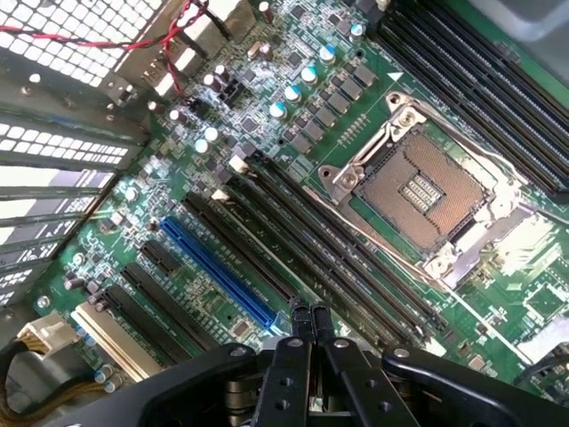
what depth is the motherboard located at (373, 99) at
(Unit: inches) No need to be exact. 8
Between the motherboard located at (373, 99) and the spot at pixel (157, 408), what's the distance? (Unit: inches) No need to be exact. 7
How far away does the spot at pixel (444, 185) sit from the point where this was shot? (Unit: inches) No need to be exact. 8
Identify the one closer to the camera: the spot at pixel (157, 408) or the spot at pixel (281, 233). spot at pixel (157, 408)
